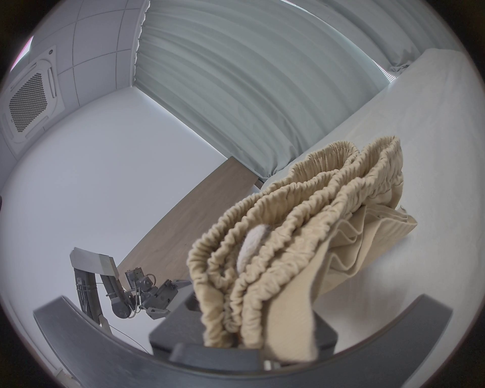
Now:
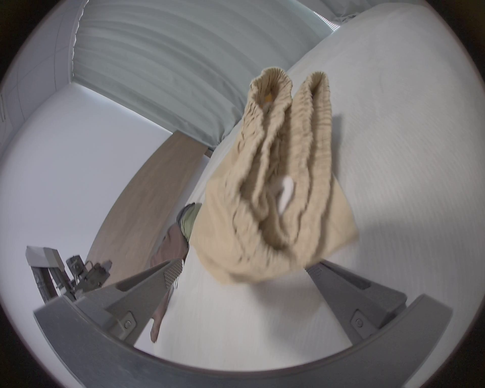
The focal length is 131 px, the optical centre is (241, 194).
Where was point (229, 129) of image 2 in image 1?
[283, 165]
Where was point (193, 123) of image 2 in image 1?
[248, 153]
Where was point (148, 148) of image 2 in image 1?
[204, 169]
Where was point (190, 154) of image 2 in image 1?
[242, 182]
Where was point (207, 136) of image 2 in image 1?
[260, 167]
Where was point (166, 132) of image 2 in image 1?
[221, 157]
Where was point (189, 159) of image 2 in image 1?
[240, 186]
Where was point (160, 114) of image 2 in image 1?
[219, 139]
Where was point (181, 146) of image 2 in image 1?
[234, 172]
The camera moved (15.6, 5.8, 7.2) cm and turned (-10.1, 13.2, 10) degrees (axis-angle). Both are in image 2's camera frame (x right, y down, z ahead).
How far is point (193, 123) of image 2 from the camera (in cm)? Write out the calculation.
In image 1: (248, 153)
Lens distortion: too large to triangulate
Depth by eye ≈ 113.6 cm
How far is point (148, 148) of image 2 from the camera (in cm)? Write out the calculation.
In image 1: (204, 169)
Lens distortion: too large to triangulate
Depth by eye ≈ 102.3 cm
